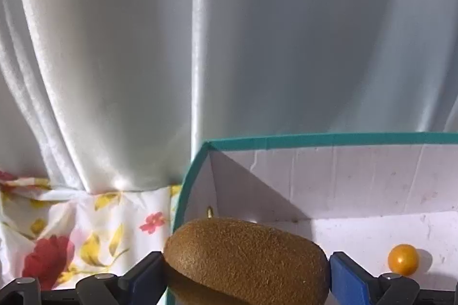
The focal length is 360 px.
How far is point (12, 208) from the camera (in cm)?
37.3
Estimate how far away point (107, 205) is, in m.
0.411
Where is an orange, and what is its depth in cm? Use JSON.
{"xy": [404, 258], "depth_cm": 29.8}
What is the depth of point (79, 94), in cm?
32.4
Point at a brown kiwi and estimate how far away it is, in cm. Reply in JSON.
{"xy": [230, 267], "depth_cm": 12.8}
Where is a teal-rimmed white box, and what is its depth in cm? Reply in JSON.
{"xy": [450, 195], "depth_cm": 35.1}
